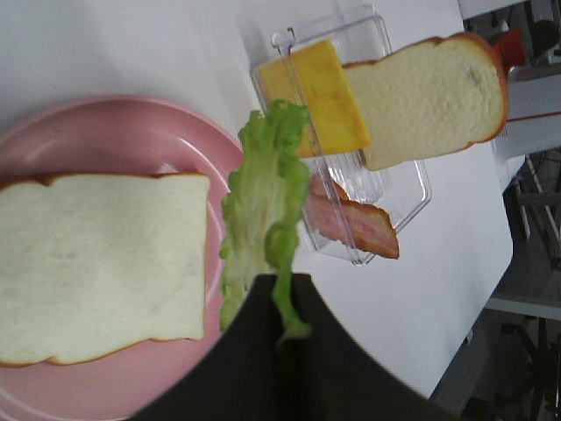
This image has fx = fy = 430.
please estimate depth for pixel x=80, y=66 26.0 centimetres
please estimate depth for pixel x=422, y=360 50.7 centimetres
please estimate depth for pixel x=127, y=129 26.2 centimetres
please estimate depth for pixel x=142, y=108 25.4 centimetres
please estimate depth for pixel x=223, y=354 7.8 centimetres
